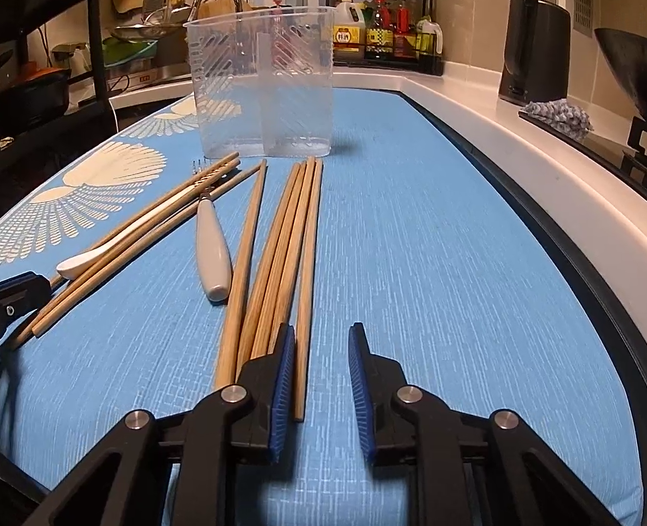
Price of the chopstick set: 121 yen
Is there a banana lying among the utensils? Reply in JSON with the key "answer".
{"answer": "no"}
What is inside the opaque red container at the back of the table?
The container at the back of the table is clear and colourless, not opaque red, and it looks empty.
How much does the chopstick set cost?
121 yen
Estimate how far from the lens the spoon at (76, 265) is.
15.1 cm
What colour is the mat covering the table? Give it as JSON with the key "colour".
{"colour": "blue"}
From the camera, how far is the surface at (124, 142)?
36.6 cm
